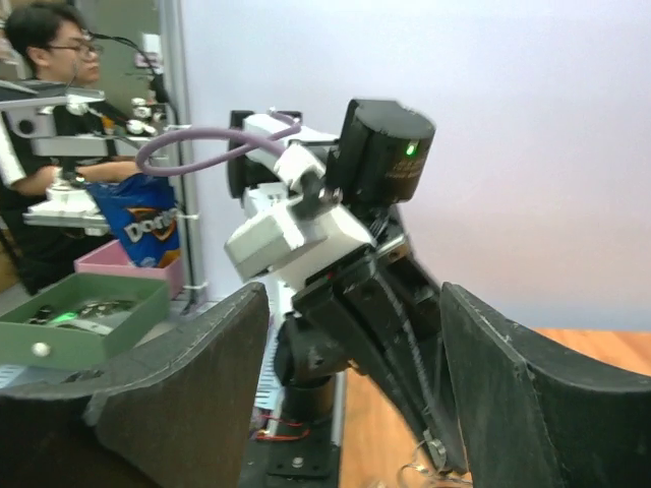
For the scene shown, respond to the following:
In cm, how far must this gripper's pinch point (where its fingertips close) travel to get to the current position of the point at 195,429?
7.6

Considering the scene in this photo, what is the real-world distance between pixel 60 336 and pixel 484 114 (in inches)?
28.54

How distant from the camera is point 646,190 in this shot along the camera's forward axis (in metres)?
0.721

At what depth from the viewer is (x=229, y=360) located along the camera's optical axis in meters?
0.100

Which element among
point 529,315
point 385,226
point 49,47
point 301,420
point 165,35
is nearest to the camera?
point 385,226

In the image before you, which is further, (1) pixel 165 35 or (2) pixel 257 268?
(1) pixel 165 35

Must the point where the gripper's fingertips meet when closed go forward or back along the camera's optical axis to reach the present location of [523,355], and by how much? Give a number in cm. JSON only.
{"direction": "back", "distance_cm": 7.0}

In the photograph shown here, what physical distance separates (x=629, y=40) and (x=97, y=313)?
3.254ft

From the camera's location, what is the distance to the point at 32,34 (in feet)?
3.386

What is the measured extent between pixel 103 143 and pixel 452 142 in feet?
1.840

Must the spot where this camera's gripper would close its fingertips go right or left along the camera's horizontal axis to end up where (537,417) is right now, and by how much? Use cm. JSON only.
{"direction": "right", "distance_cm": 2.7}

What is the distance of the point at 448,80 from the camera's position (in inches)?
27.28

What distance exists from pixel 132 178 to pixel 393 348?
0.671 metres

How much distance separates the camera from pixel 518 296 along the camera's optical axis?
80.3 cm

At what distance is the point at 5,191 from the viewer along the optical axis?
4.708ft

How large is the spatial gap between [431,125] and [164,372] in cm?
25.4

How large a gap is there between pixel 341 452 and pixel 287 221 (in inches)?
15.82

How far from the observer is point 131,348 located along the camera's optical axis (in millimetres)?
704

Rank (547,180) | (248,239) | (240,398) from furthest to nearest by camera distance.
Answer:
(547,180) → (248,239) → (240,398)

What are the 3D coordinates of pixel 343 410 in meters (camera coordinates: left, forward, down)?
(-0.025, 0.585, 0.223)

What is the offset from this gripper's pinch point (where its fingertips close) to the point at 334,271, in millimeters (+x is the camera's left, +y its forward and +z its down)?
(0, 102, -1)

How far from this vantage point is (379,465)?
1.639 feet

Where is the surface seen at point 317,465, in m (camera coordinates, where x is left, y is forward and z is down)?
(0.008, 0.493, 0.249)

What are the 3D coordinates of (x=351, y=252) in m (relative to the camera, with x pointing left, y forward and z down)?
(-0.015, 0.250, 0.005)

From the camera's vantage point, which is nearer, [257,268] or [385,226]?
[257,268]

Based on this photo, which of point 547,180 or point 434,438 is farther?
point 547,180

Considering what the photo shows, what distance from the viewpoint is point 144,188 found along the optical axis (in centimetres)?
79.3
